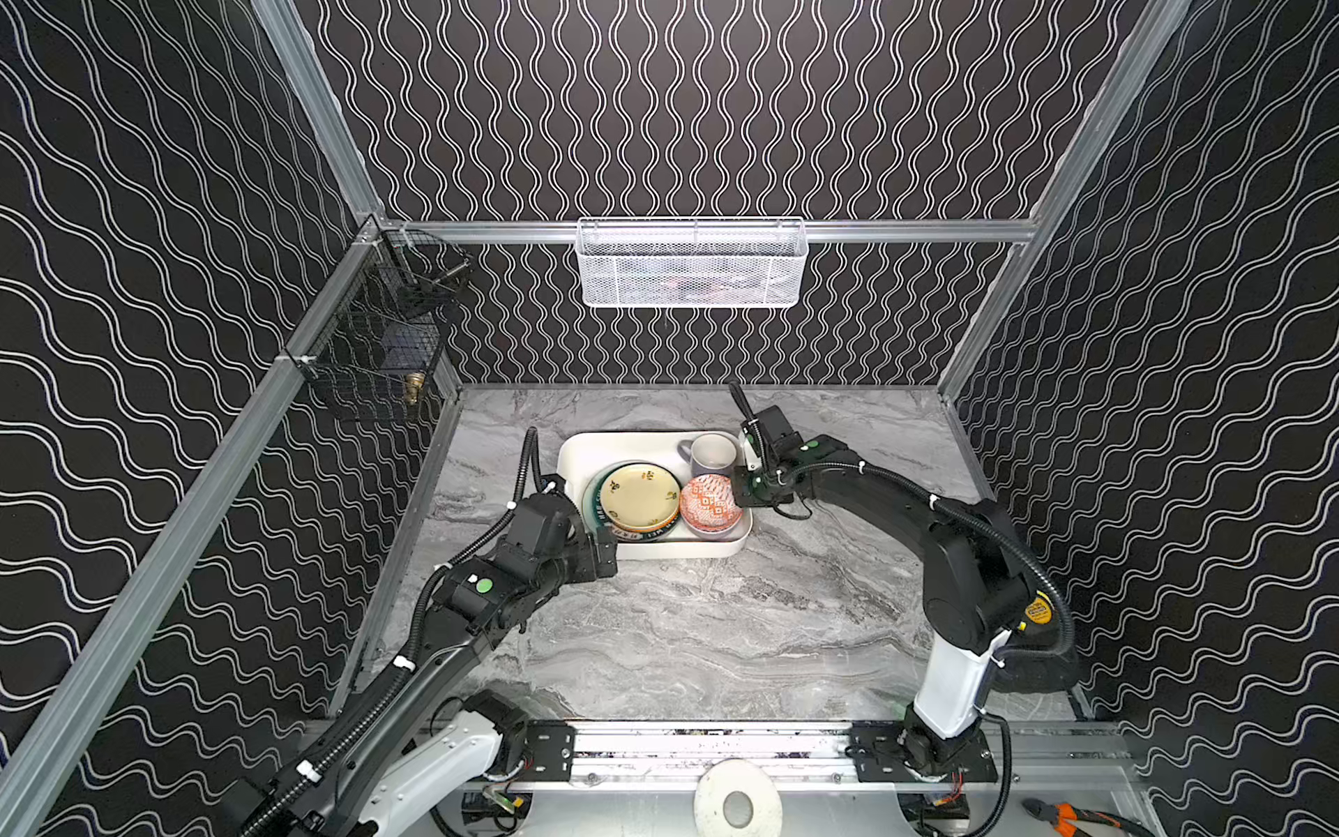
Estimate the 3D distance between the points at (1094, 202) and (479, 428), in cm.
120.7
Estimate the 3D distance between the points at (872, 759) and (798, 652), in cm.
17.3
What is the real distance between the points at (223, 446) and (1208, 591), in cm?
121.0
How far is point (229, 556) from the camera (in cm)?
63.8
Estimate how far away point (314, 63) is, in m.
0.754
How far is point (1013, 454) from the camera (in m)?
1.031
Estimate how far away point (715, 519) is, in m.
0.966
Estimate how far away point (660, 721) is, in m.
0.791
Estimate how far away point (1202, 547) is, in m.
0.643
